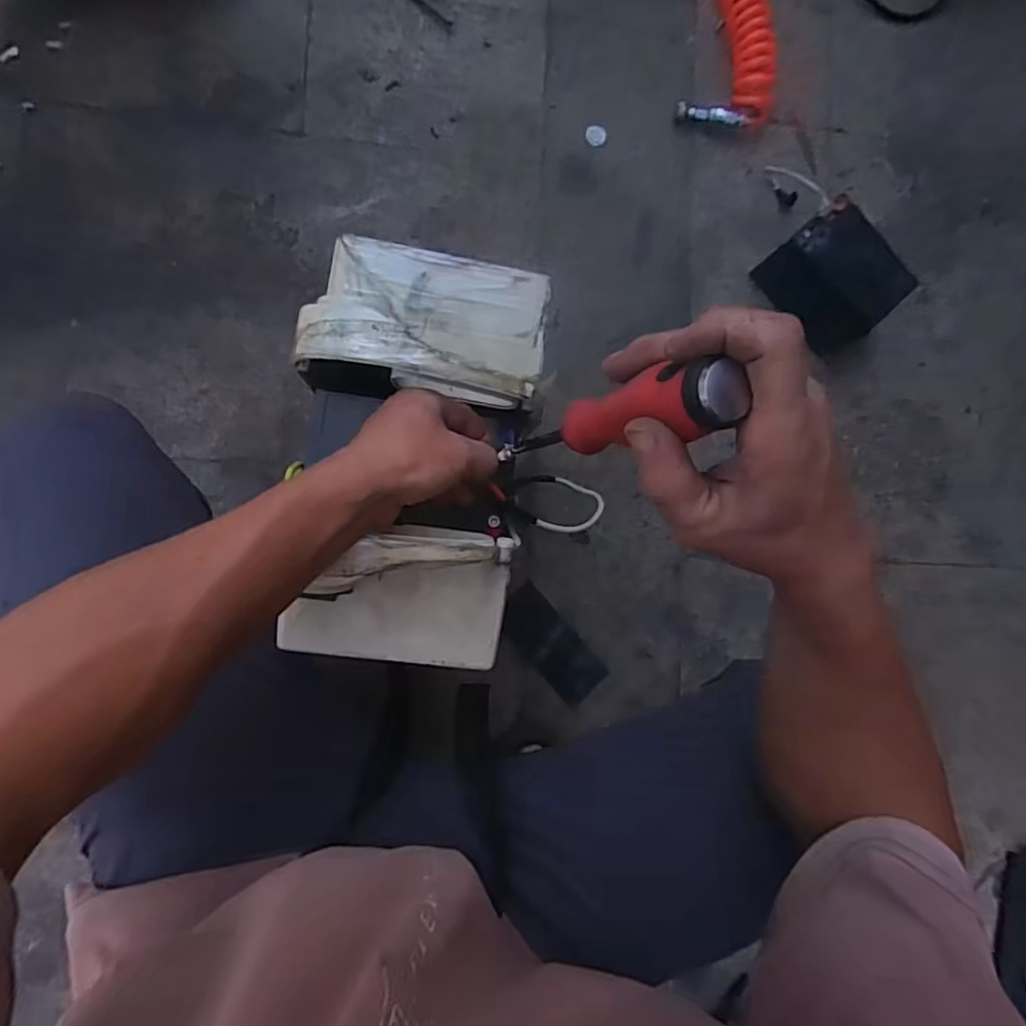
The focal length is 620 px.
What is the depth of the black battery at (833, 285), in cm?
78.5
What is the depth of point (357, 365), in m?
0.369
